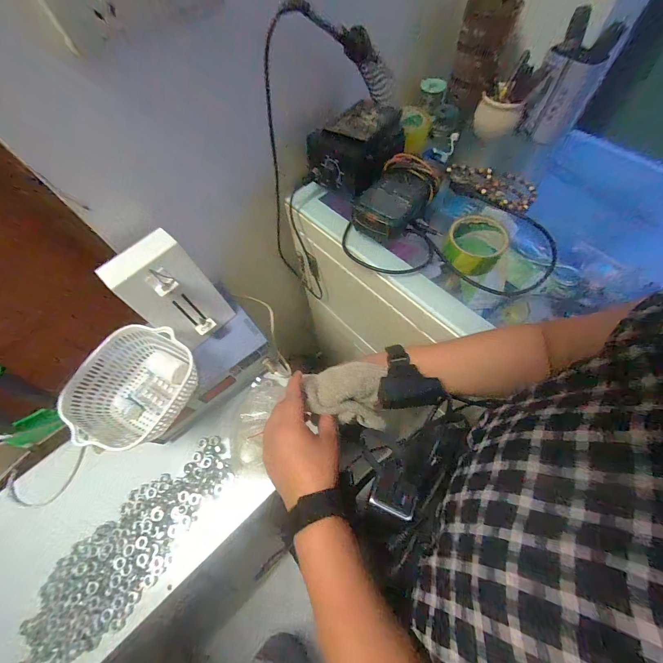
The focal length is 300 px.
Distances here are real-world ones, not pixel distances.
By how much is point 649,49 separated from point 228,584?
1116 millimetres

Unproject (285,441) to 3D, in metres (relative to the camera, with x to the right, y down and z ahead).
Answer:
(-0.047, 0.112, 0.302)

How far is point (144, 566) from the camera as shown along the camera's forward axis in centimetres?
45.2

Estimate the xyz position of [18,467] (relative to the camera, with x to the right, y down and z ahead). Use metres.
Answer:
(-0.557, 0.242, 0.527)

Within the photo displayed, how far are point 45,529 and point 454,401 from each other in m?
0.687

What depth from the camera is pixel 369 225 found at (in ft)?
1.578

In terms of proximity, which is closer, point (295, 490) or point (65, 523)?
point (295, 490)

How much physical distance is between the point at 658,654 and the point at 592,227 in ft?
2.826

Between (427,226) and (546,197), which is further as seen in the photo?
(546,197)

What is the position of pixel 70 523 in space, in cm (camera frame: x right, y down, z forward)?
(-43.9, 32.3, 49.7)

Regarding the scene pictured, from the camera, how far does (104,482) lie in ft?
1.730

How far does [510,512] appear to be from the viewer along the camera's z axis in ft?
0.642

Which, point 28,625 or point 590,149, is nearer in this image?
point 28,625

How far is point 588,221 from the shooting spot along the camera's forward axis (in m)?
0.704

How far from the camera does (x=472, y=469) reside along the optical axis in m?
0.252

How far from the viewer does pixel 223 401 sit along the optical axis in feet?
1.874

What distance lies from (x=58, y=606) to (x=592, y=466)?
27.19 inches

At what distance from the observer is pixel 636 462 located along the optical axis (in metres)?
0.167

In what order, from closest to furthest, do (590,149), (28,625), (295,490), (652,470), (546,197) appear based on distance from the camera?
(652,470) → (295,490) → (28,625) → (590,149) → (546,197)

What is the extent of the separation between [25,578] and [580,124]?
1269 millimetres

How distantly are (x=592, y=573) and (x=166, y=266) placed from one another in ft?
1.683

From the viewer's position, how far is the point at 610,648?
123mm

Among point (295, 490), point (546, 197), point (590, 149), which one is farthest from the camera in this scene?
point (546, 197)
